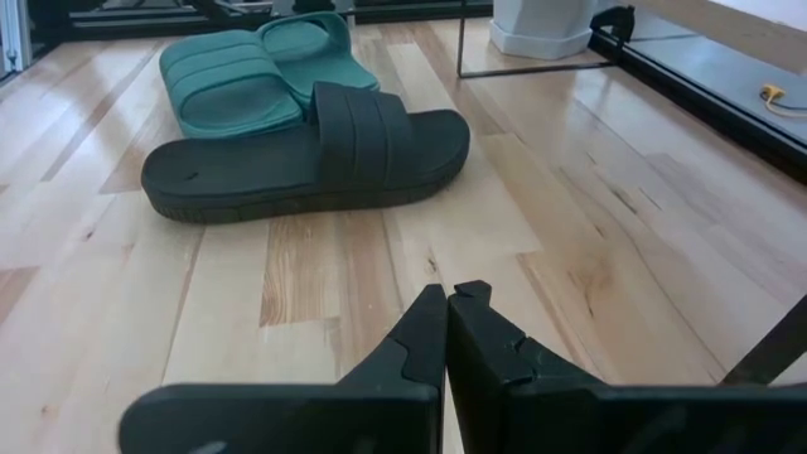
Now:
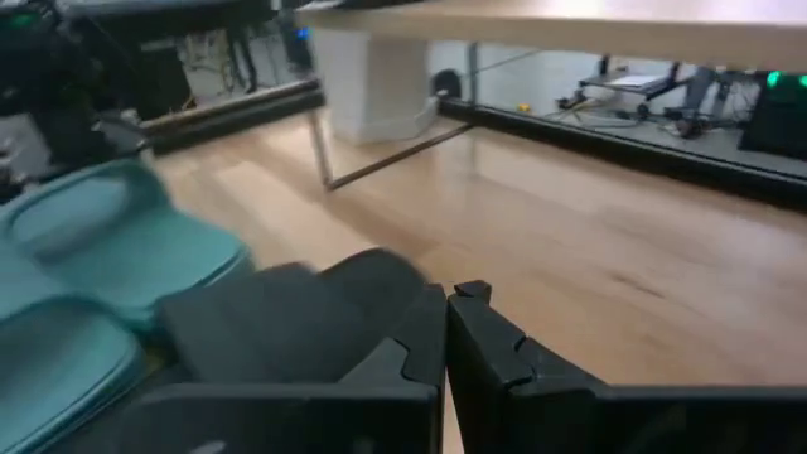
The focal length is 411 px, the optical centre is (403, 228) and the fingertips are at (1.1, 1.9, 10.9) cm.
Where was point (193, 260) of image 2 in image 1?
[346, 82]
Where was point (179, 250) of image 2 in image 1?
[342, 76]
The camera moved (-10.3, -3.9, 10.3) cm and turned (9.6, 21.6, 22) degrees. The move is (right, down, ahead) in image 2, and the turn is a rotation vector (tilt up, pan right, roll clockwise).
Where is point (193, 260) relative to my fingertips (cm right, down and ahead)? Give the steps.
Match in image 1: (346, 82)
Lens distortion: small
With the camera's turn undone = (346, 82) rotated by (-9.6, -21.6, -22) degrees = (134, 205)
Disparity in x = 134 - 193 = -59 px
Pixels from centre = 134 - 403 = -269 px
Depth = (focal length * move right - pixels from centre * move ahead) / disparity = (411 * (-10.3) - (-269) * 10.3) / (-59) = (-4233.3 - (-2770.7)) / (-59) = -1462.6 / (-59) = 24.8 cm
Right of the camera = (x - centre x) * depth / focal length = (193 - 403) * 24.8 / 411 = -12.7 cm
Down from the camera = (y - centre y) * depth / focal length = (260 - 228) * 24.8 / 411 = 1.9 cm
Offset = (right, down, depth) - fingertips = (-12.7, 1.9, 24.8) - (1.1, 1.9, 10.9) = (-13.8, 0.0, 13.9) cm
Between the fingers? no
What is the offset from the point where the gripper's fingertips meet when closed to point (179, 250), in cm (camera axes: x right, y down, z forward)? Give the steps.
Match in image 1: (342, 76)
Lens distortion: small
With the camera's turn undone = (342, 76) rotated by (-9.6, -21.6, -22) degrees = (127, 201)
Disparity in x = 127 - 179 = -52 px
Pixels from centre = 127 - 403 = -276 px
Depth = (focal length * move right - pixels from centre * move ahead) / disparity = (411 * (-10.3) - (-276) * 10.3) / (-52) = (-4233.3 - (-2842.8)) / (-52) = -1390.5 / (-52) = 26.7 cm
Right of the camera ~ -14.7 cm
Down from the camera ~ 1.4 cm
Offset = (right, down, depth) - fingertips = (-14.7, 1.4, 26.7) - (1.1, 1.9, 10.9) = (-15.8, -0.5, 15.8) cm
Between the fingers? no
